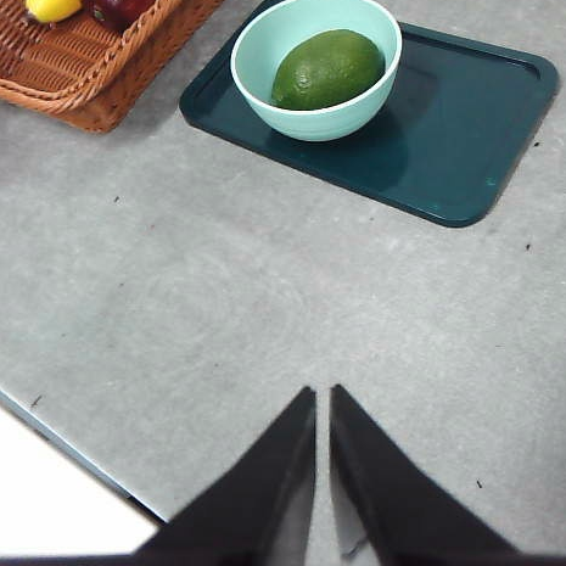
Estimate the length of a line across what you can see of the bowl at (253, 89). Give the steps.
Physical span ≈ 11.9 cm
Opposite edges: (238, 37), (391, 89)
Span in the image = √((391 - 238)² + (89 - 37)²) = 162 px
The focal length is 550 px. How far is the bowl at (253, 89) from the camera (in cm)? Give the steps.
Depth = focal length · physical span / span in the image = 550 · 11.9 / 162 = 40.4 cm
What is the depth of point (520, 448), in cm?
29.8
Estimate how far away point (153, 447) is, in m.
0.328
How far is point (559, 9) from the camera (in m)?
0.451
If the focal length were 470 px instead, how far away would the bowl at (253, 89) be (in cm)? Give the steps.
Depth = focal length · physical span / span in the image = 470 · 11.9 / 162 = 34.5 cm
